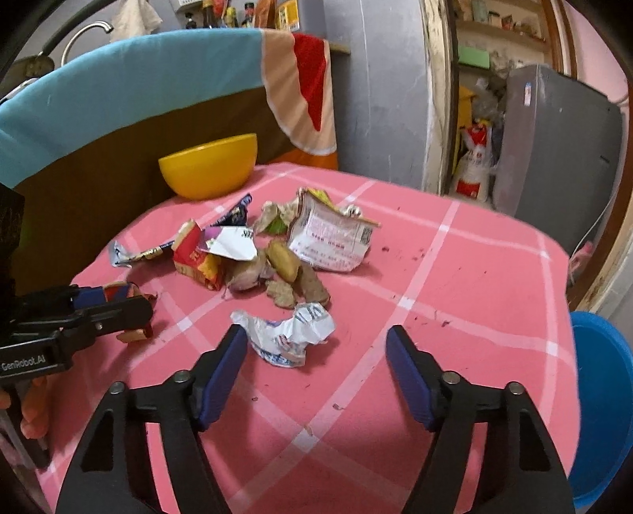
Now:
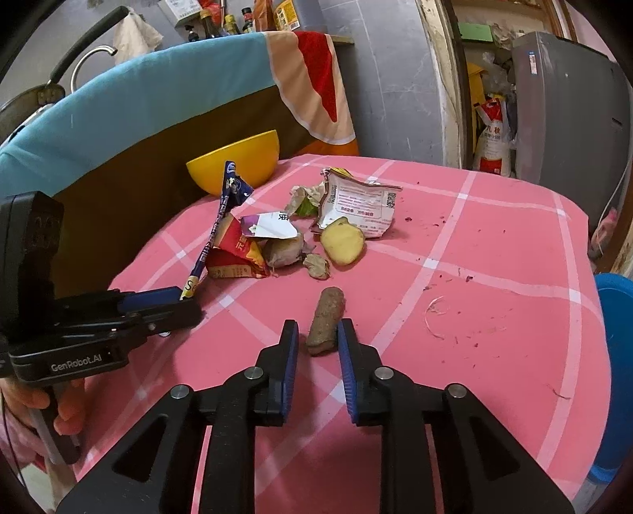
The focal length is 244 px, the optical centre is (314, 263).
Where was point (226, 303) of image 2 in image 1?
[184, 327]
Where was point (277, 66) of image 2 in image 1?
[268, 67]
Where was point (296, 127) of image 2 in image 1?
[277, 133]
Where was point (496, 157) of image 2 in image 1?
[474, 181]
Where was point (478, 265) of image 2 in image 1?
[456, 309]
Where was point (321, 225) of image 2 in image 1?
[289, 249]
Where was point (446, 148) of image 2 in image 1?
[427, 169]
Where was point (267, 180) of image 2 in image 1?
[240, 187]
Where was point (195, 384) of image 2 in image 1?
hidden
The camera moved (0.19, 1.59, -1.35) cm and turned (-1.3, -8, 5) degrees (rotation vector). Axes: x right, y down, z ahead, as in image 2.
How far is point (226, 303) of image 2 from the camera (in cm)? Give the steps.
In image 1: (184, 327)
Lens distortion: too large to triangulate
Depth ≈ 16.6 cm
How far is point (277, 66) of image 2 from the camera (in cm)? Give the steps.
In image 1: (268, 67)
Lens distortion: too large to triangulate
Depth ≈ 32.7 cm
